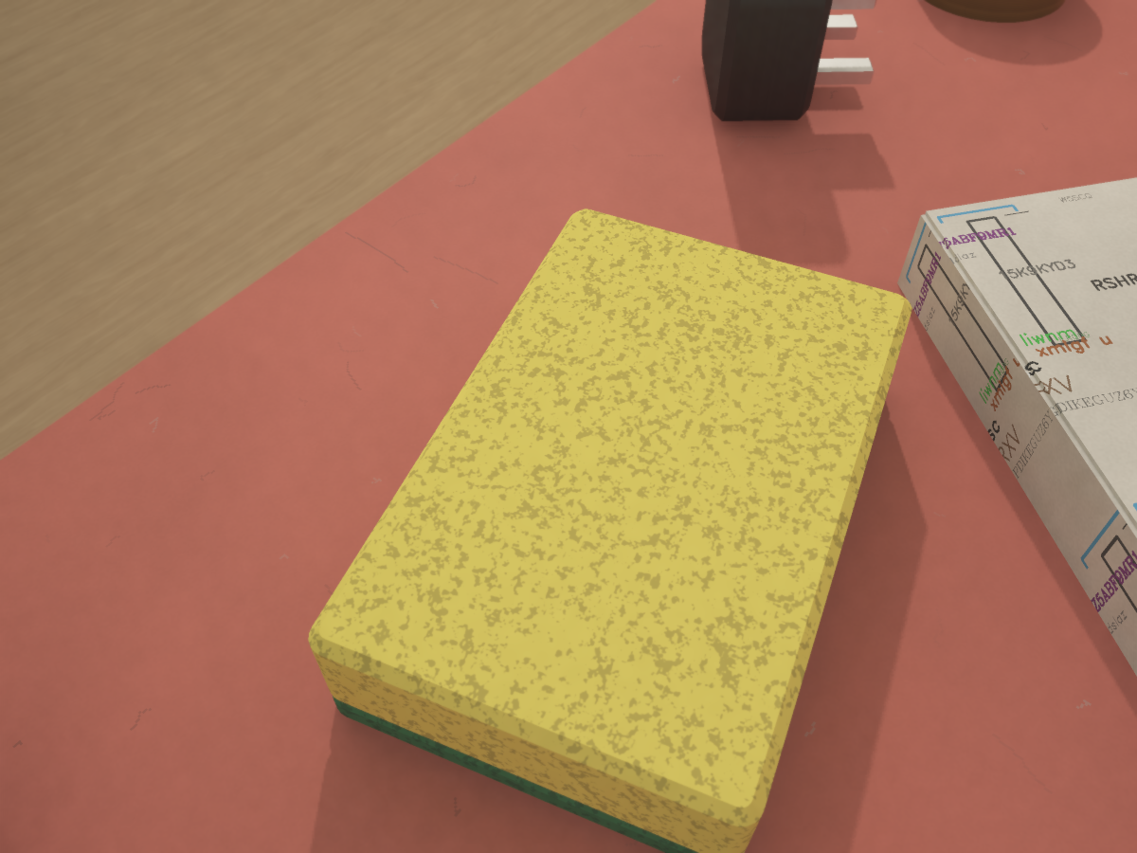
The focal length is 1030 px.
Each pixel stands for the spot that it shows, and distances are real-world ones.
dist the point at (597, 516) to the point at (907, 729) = 6.7 centimeters
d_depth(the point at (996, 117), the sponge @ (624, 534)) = 11.8 centimeters
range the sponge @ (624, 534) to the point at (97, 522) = 11.0 centimeters
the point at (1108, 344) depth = 20.7 centimeters
